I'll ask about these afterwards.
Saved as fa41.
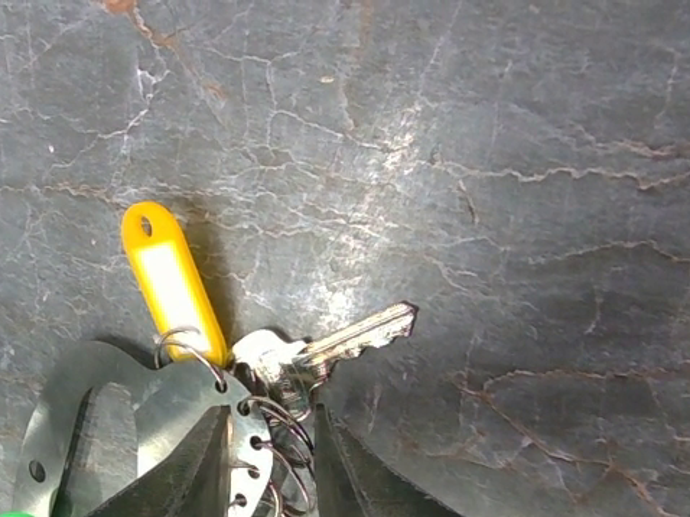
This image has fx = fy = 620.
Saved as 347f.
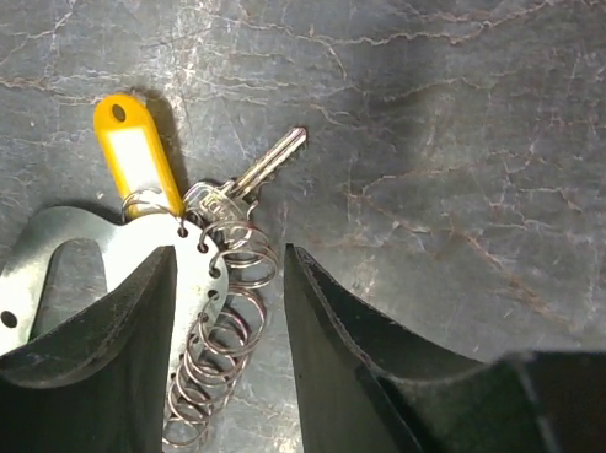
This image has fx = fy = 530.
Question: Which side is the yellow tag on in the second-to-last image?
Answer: Left

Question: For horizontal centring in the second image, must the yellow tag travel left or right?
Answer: Right

